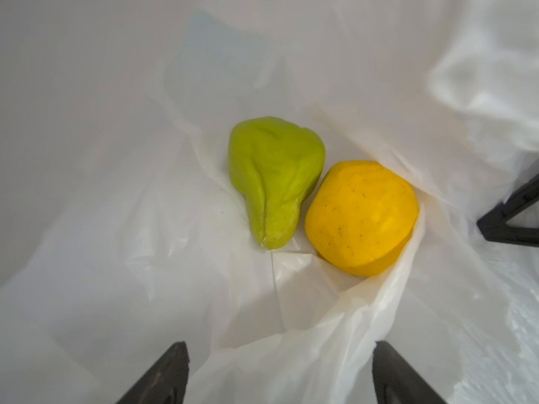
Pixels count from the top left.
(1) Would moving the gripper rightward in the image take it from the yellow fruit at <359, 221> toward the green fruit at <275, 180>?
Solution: no
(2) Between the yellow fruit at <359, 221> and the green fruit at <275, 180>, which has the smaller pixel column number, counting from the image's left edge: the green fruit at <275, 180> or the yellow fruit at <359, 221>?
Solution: the green fruit
